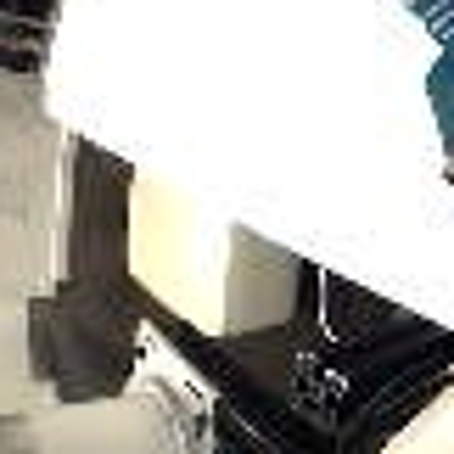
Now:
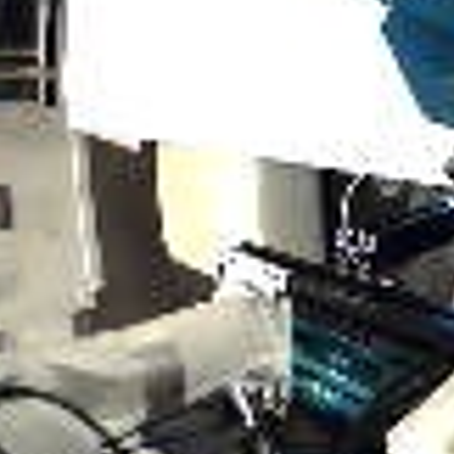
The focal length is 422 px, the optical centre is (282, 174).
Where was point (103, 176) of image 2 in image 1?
[85, 169]
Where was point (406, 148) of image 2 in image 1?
[421, 267]
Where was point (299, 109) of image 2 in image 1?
[281, 166]
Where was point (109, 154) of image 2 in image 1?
[92, 151]
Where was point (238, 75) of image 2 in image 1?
[215, 101]
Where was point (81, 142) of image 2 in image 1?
[66, 131]
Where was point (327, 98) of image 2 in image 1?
[321, 161]
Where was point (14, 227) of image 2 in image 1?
out of view
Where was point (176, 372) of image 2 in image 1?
out of view
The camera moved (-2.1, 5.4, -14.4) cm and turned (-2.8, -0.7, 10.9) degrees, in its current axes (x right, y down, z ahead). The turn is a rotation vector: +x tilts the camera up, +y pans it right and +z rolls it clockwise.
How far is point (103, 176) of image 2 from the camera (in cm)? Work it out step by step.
In image 1: (85, 169)
Lens distortion: too large to triangulate
Depth ~ 306.5 cm
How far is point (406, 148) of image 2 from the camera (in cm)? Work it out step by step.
In image 1: (421, 267)
Lens distortion: too large to triangulate
Depth ~ 40.6 cm
